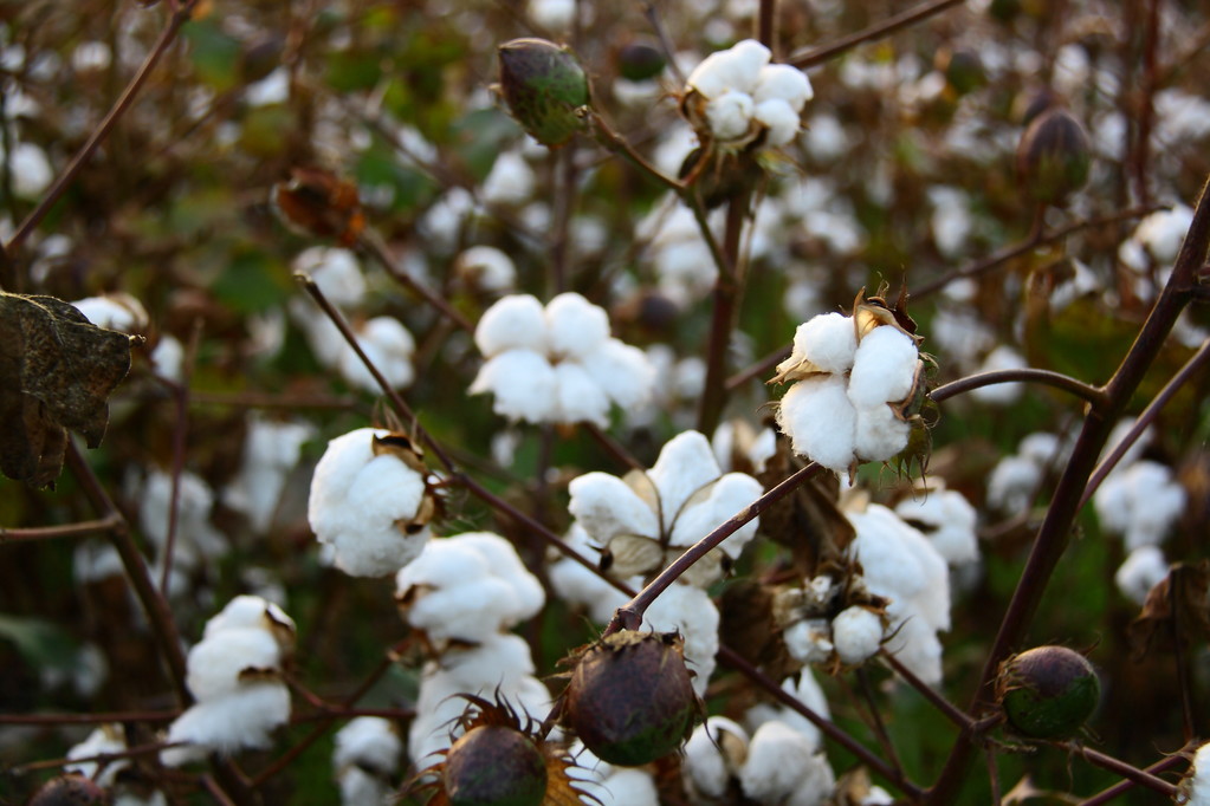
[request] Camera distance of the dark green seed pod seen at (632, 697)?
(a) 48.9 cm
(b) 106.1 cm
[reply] a
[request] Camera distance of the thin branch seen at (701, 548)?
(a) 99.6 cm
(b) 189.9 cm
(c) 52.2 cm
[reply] c
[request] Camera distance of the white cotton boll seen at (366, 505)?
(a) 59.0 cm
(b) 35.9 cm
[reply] a
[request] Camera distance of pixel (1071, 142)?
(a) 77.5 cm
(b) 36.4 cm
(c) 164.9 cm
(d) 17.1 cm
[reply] a
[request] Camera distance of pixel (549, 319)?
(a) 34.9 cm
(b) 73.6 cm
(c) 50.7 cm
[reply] b
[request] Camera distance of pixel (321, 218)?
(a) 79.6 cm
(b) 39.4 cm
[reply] a
